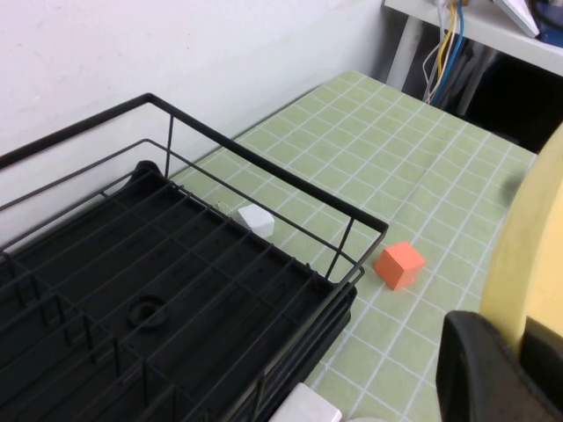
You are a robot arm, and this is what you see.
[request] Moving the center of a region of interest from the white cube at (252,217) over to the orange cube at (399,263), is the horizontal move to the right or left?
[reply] right
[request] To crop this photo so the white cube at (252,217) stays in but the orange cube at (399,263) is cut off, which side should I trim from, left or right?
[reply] right
